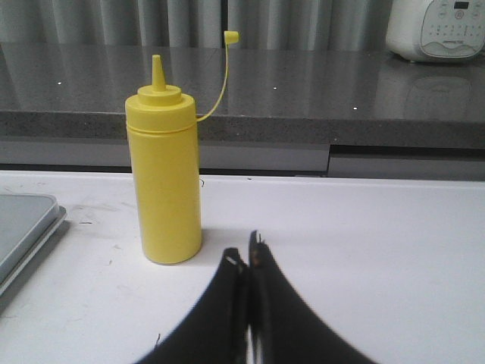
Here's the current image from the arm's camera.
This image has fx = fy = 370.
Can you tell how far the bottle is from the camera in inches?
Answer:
12.1
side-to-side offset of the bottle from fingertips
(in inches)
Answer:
left 2.7
